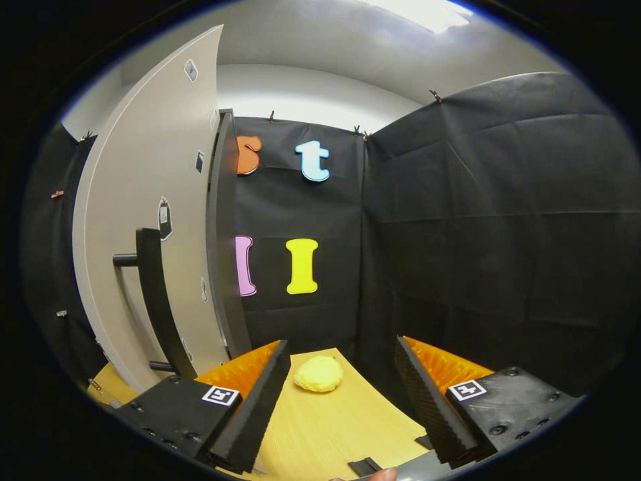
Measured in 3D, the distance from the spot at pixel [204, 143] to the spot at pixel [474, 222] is 685 mm.
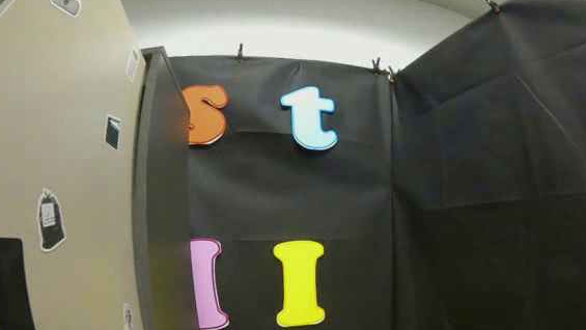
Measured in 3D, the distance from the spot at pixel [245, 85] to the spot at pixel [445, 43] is 604 mm.
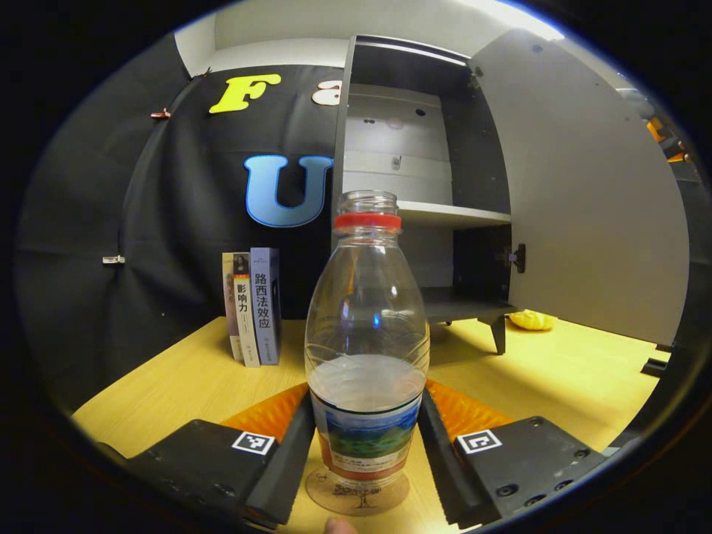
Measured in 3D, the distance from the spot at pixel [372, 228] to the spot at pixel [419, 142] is 705 mm.
